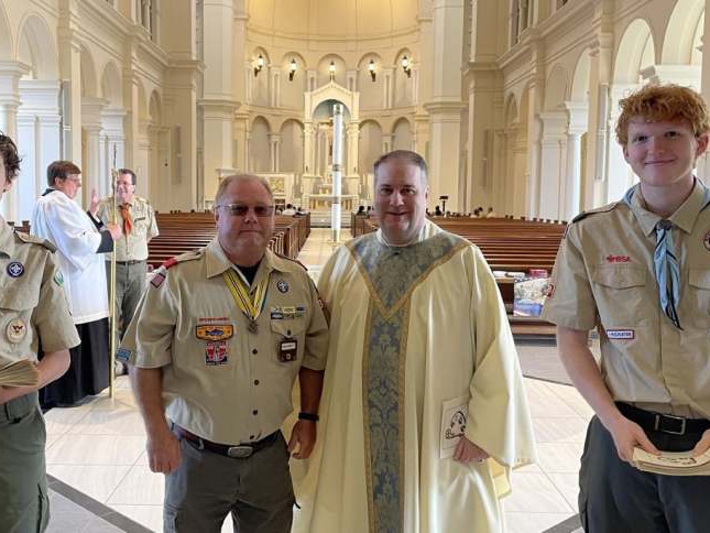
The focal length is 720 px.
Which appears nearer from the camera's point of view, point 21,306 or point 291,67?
point 21,306

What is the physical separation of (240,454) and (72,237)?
3.37m

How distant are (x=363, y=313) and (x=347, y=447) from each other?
469 mm

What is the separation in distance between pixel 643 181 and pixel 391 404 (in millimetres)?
1048

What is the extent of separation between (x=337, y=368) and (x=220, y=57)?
89.5 feet

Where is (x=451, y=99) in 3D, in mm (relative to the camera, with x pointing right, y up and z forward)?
(3644, 6303, 27546)

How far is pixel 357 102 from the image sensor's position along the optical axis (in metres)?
31.5

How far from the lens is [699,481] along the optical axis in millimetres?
2030

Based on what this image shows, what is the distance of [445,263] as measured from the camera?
2.50 m

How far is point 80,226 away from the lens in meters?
5.13

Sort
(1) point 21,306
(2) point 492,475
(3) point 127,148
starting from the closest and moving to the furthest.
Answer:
(1) point 21,306
(2) point 492,475
(3) point 127,148

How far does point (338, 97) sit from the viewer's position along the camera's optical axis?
1254 inches

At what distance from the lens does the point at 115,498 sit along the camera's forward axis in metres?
3.83

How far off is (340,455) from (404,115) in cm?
3232

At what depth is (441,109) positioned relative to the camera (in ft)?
90.4

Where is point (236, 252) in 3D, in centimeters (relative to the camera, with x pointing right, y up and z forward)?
(-38, 4, 228)

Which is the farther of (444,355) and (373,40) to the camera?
(373,40)

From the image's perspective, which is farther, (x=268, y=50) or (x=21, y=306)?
(x=268, y=50)

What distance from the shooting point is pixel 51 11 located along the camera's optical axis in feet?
43.8

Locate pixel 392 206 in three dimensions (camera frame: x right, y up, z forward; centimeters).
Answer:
(12, 20, 238)

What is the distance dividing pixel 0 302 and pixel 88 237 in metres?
3.10

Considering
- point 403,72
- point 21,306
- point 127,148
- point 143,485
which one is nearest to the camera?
point 21,306

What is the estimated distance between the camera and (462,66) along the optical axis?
2591cm
